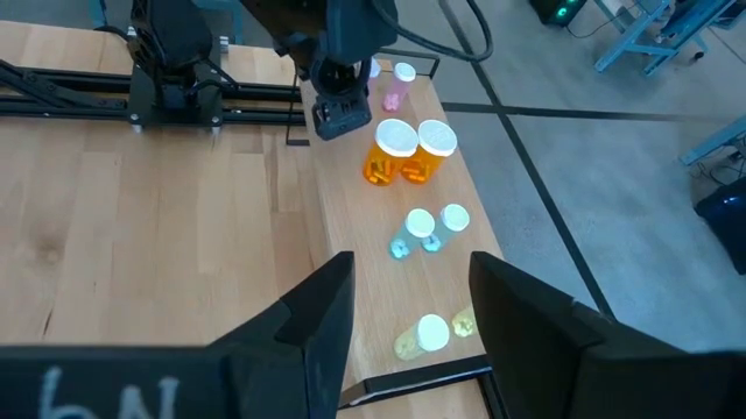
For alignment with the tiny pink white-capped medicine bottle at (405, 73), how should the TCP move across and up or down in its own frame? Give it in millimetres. Right: 29 millimetres, up: 48 millimetres.
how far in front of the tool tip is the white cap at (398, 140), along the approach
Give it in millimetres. 293 millimetres.
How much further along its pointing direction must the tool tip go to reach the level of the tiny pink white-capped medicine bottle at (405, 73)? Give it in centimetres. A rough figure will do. 40 centimetres.
